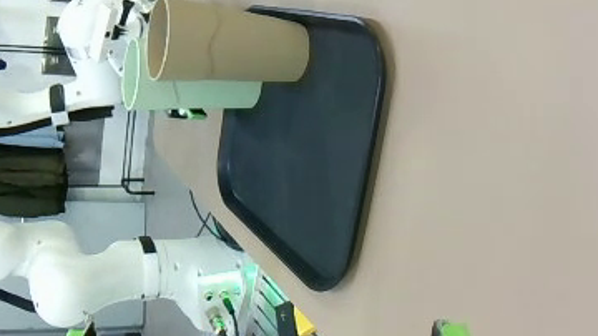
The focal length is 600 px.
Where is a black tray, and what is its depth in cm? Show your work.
Position in the image: (296, 152)
Edges: (279, 258), (319, 14)
Apparent span = sqrt((319 - 279)**2 + (258 - 14)**2) = 247 px
Actual span ~ 26.5 cm
Depth = focal length * actual span / apparent span = 600 * 26.5 / 247 = 64.4 cm
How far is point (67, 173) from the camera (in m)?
4.156
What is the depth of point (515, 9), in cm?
36.7
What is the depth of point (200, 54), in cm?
56.5
